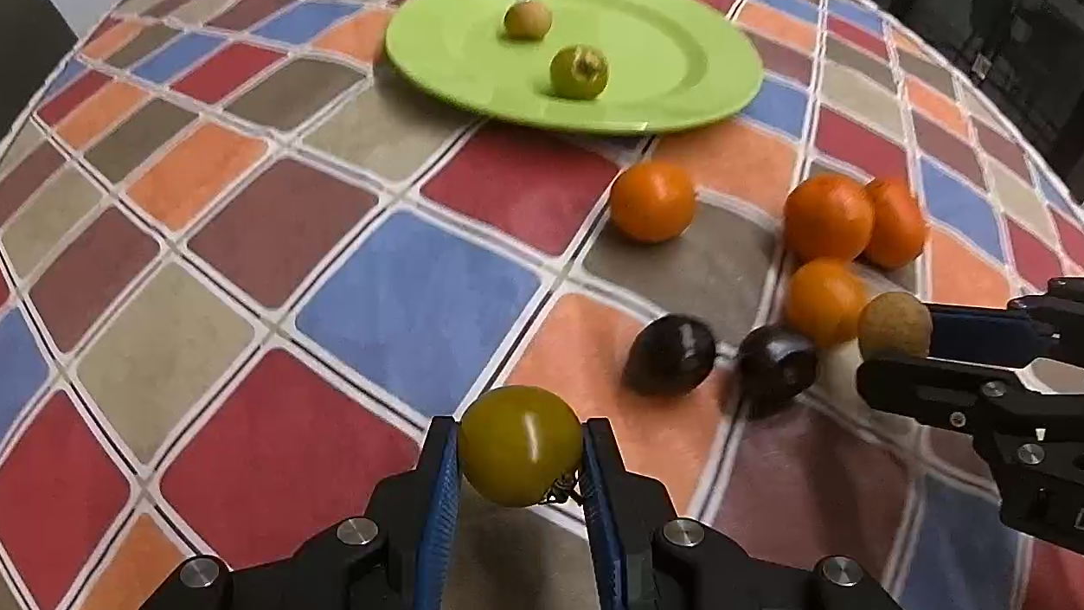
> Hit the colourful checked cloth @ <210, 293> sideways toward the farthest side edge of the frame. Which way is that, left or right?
right
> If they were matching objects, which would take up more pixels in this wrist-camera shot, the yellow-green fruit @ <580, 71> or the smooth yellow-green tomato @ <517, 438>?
the smooth yellow-green tomato
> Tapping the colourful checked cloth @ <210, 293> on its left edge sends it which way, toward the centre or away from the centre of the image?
toward the centre
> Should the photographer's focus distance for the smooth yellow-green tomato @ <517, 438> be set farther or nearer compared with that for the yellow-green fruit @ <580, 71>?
nearer
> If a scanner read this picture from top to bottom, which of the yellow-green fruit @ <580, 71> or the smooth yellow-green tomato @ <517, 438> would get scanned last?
the smooth yellow-green tomato
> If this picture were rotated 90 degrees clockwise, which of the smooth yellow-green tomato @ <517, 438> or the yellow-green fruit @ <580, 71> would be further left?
the smooth yellow-green tomato
